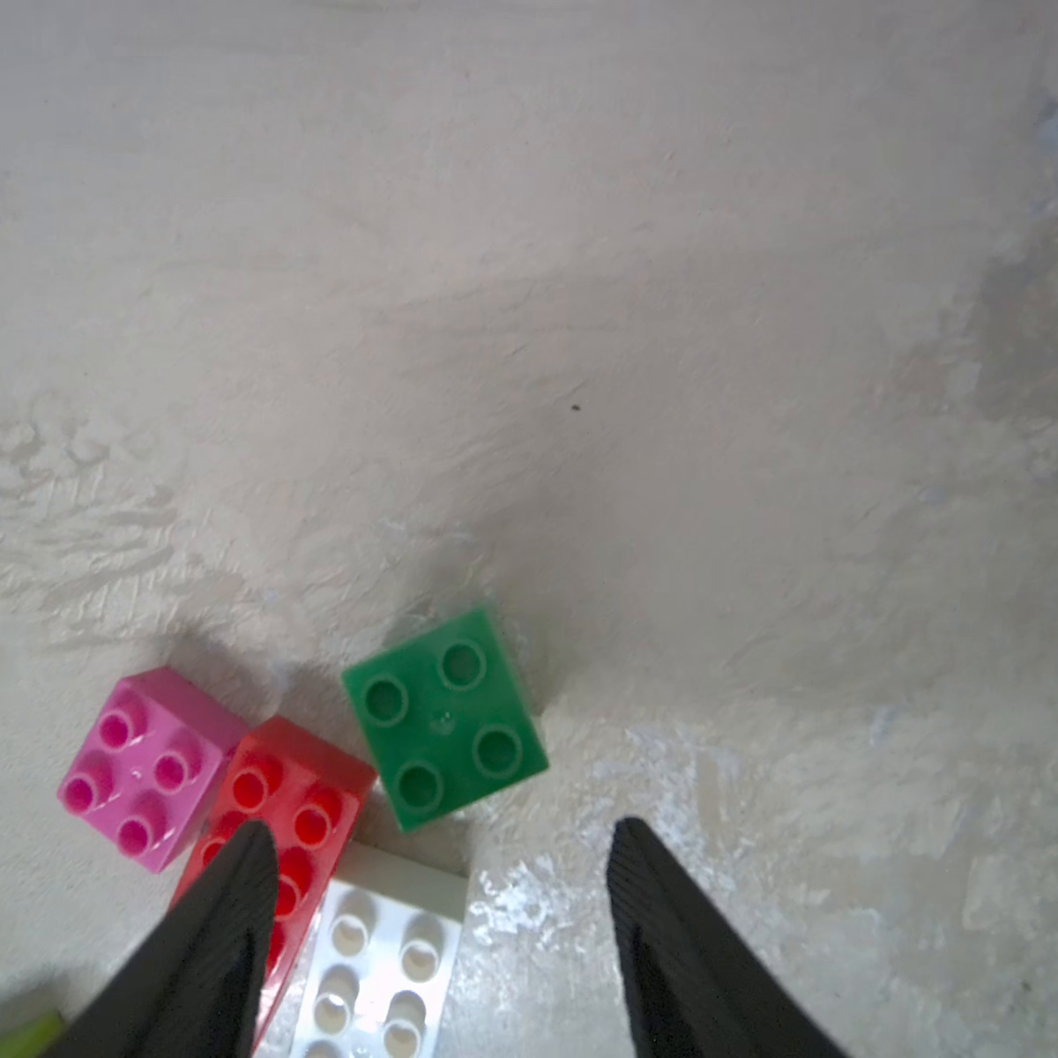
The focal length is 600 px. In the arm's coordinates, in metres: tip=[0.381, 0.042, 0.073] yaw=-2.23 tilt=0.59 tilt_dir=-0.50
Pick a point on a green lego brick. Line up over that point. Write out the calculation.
Green lego brick: at (436, 696)
Going straight down, the gripper lands at: (456, 817)
Error right in the image ≈ -0.004 m
Error up in the image ≈ 0.022 m
Image right, in the arm's axes = (cos(yaw), sin(yaw)) = (cos(-2.23), sin(-2.23)) = (-0.612, -0.790)
Image up, in the arm's axes = (-sin(yaw), cos(yaw)) = (0.790, -0.612)
Move = error right × image right + error up × image up = -0.004 × (-0.612, -0.790) + 0.022 × (0.790, -0.612) = (0.020, -0.010) m
Goal = tip + move = (0.381, 0.042) + (0.020, -0.010) = (0.401, 0.032) m
Distance to move = √(0.020² + (-0.010)²) = 0.022 m
Already lined up (within 0.02 m)? 0.022 ≥ 0.02, so no
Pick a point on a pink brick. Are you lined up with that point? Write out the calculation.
Pink brick: at (160, 743)
Going straight down, the gripper lands at: (456, 817)
Error right in the image ≈ -0.073 m
Error up in the image ≈ 0.006 m
Image right, in the arm's axes = (cos(yaw), sin(yaw)) = (cos(-2.23), sin(-2.23)) = (-0.612, -0.790)
Image up, in the arm's axes = (-sin(yaw), cos(yaw)) = (0.790, -0.612)
Move = error right × image right + error up × image up = -0.073 × (-0.612, -0.790) + 0.006 × (0.790, -0.612) = (0.049, 0.054) m
Goal = tip + move = (0.381, 0.042) + (0.049, 0.054) = (0.430, 0.096) m
Distance to move = √(0.049² + 0.054²) = 0.073 m
Lined up (within 0.02 m)? 0.073 ≥ 0.02, so no
